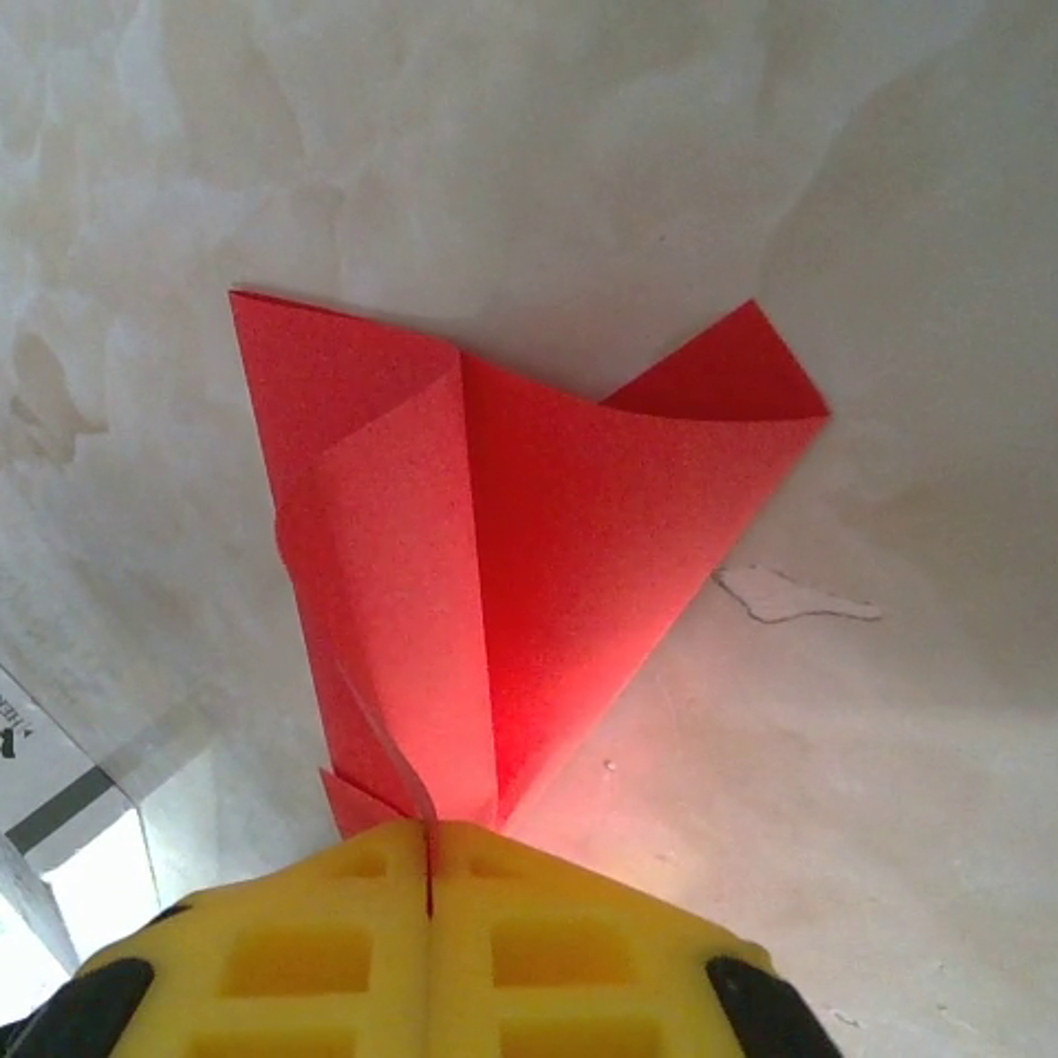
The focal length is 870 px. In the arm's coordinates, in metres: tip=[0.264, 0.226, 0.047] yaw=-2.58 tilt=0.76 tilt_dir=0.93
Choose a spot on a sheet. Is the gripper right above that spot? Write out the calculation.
Sheet: pixel (532, 552)
Spot straight below the gripper: (570, 710)
Error right in the image ≈ -0.008 m
Error up in the image ≈ 0.021 m
Image right, in the arm's axes = (cos(yaw), sin(yaw)) = (cos(-2.58), sin(-2.58)) = (-0.846, -0.533)
Image up, in the arm's axes = (-sin(yaw), cos(yaw)) = (0.533, -0.846)
Move = error right × image right + error up × image up = -0.008 × (-0.846, -0.533) + 0.021 × (0.533, -0.846) = (0.018, -0.014) m
New position = tip + move = (0.264, 0.226) + (0.018, -0.014) = (0.282, 0.212) m
Distance to move = √(0.018² + (-0.014)²) = 0.023 m
Lined up (within 0.02 m)? 0.023 ≥ 0.02, so no
